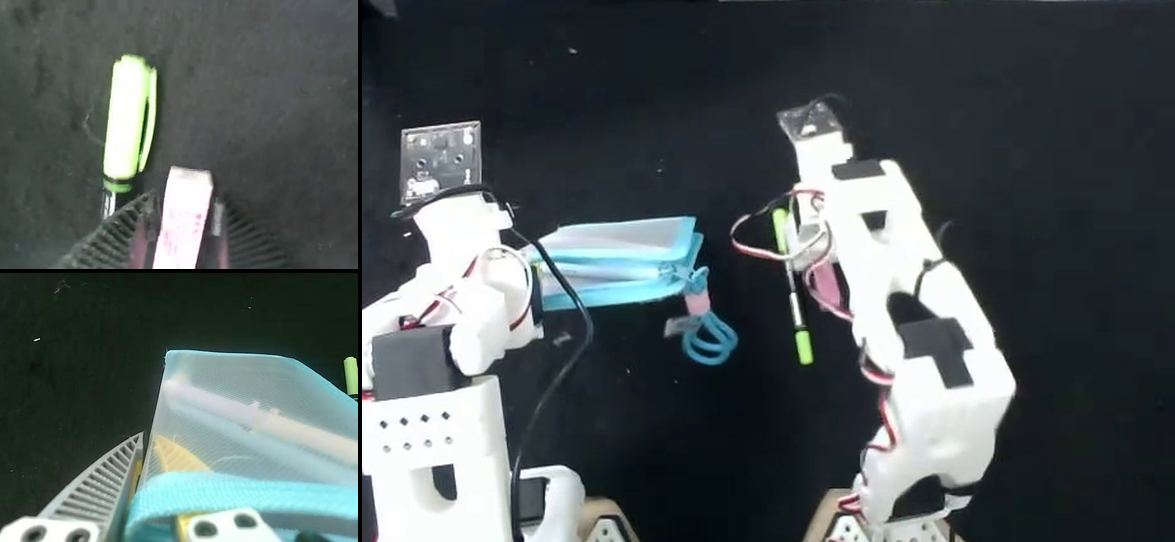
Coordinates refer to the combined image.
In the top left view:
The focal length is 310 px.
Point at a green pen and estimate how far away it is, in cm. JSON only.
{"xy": [127, 123], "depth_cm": 10.9}
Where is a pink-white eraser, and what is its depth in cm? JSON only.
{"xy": [178, 240], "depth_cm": 12.3}
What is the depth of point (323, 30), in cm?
10.5
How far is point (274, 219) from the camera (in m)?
0.13
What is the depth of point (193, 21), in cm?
10.6
